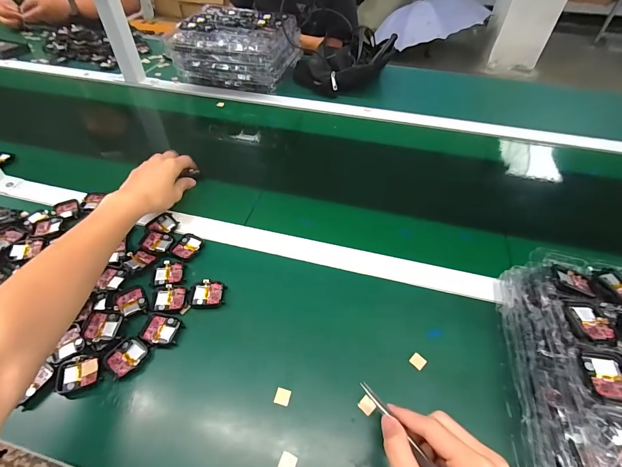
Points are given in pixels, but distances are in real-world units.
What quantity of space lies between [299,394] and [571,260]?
1.159 feet

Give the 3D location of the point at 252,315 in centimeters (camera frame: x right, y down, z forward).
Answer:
(-7.6, 10.6, 41.9)

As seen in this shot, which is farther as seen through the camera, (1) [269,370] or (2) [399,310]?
(2) [399,310]

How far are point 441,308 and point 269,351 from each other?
0.22 metres

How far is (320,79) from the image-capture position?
810mm

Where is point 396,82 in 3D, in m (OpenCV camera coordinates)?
(0.584, -1.029, 2.259)

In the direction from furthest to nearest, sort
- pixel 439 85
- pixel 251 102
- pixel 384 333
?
pixel 439 85, pixel 251 102, pixel 384 333

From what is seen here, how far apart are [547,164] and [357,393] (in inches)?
104.17

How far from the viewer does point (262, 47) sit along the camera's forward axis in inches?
29.29

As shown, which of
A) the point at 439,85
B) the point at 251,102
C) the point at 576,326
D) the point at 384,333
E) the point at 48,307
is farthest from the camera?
the point at 439,85

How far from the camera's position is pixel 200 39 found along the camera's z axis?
76.7 centimetres

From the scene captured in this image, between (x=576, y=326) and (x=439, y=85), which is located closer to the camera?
(x=576, y=326)

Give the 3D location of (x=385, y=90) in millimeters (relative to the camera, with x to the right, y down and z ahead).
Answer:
(513, -991, 2282)

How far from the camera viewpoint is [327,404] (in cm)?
35.5

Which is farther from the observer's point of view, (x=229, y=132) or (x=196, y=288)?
(x=229, y=132)

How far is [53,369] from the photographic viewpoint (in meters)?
0.36

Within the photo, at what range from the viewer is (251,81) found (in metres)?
0.83

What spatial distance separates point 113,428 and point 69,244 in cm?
20.0

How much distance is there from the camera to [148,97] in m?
0.92

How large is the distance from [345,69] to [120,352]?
0.76 metres

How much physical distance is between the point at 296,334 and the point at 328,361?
5.0cm

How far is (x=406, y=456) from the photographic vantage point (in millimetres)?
272

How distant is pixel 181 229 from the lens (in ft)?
1.66
